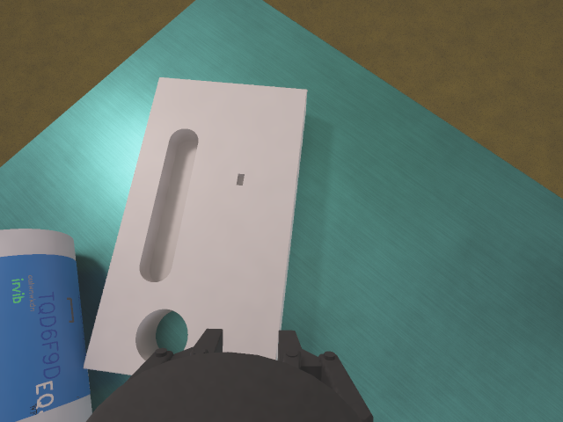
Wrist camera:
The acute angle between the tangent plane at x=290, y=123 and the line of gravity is 90°.
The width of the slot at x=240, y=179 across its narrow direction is 0.4 cm.
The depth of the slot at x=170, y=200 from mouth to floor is 1.5 cm.
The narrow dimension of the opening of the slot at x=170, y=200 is 2.0 cm.
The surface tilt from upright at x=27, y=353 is 44°.
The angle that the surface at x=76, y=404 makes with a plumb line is 5°.
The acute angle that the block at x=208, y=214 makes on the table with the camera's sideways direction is 83°.
